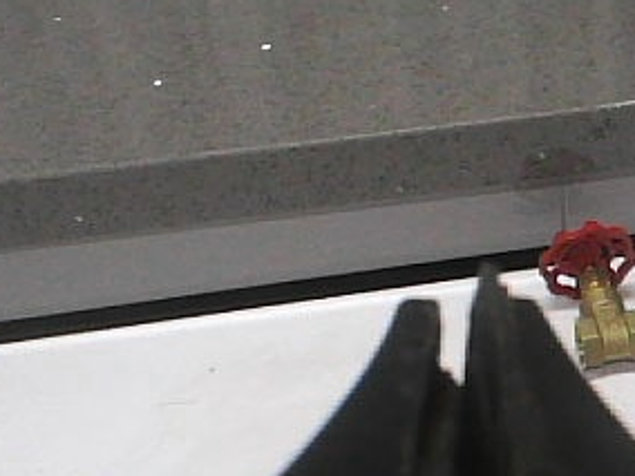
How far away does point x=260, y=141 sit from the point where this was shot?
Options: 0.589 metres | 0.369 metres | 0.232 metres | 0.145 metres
0.589 metres
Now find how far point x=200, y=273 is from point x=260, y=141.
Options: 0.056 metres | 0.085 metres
0.085 metres
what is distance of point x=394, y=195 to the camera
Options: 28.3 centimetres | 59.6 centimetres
59.6 centimetres
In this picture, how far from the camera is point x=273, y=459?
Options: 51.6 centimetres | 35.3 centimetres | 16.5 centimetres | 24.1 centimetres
51.6 centimetres
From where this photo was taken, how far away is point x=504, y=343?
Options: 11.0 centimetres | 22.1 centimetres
11.0 centimetres
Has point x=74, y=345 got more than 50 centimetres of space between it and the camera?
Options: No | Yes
Yes
